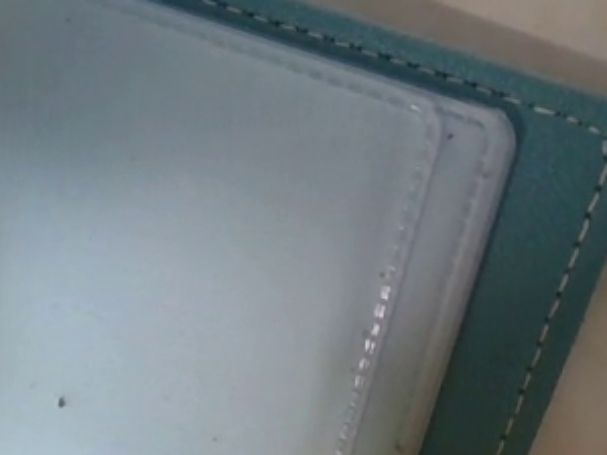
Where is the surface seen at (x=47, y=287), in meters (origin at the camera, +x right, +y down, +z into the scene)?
(-0.030, 0.007, 0.101)

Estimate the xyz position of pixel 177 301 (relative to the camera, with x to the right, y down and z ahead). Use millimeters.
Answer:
(-14, 9, 95)

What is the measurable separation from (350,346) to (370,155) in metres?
0.021

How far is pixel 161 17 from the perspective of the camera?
9.0 cm

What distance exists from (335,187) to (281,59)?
0.58 inches

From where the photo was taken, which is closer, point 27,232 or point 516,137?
point 516,137

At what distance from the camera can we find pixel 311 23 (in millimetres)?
86

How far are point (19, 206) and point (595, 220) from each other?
0.067 meters

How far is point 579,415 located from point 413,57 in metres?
0.043

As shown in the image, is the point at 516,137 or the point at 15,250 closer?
the point at 516,137

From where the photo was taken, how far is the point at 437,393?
0.287ft

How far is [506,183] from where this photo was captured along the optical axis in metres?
0.080

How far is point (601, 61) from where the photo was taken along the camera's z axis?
0.076 metres

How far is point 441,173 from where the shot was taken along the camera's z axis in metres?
0.081

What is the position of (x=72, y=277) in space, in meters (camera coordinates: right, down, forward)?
(-0.027, 0.006, 0.100)

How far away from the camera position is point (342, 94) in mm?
84

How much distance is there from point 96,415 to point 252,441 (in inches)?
0.82

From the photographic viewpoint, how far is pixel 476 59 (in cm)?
8.0

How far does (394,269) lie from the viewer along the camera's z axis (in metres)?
0.085

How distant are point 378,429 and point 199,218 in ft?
0.102
